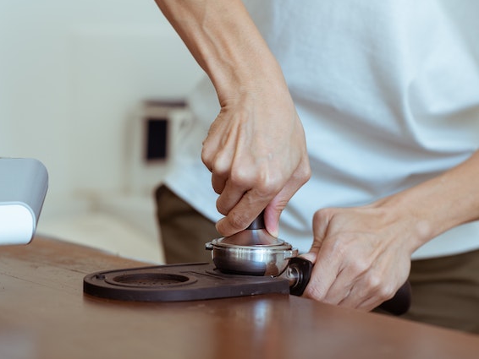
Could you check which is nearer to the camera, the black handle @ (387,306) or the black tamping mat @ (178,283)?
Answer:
The black tamping mat
